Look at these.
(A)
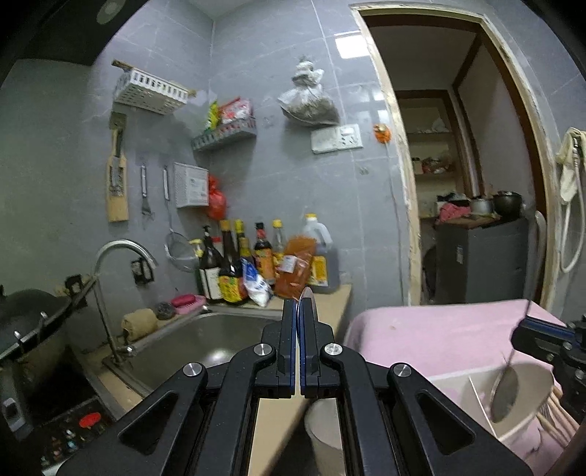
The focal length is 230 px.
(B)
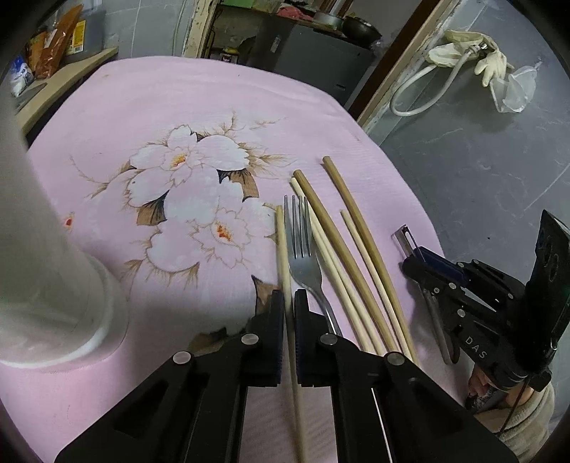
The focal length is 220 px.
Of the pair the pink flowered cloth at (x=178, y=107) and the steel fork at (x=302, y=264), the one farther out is the pink flowered cloth.
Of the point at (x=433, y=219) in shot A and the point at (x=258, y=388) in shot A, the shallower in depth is the point at (x=258, y=388) in shot A.
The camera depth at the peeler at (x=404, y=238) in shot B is 190 mm.
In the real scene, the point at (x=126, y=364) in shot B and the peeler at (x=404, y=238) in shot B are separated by 235 mm, point to point.
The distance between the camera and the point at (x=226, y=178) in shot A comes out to 873 mm.
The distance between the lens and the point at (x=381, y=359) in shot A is 327 mm.
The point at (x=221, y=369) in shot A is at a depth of 71 mm.
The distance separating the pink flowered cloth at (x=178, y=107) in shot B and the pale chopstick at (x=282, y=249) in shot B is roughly 190 mm.
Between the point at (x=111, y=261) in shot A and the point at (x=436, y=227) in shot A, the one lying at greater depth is the point at (x=436, y=227) in shot A.
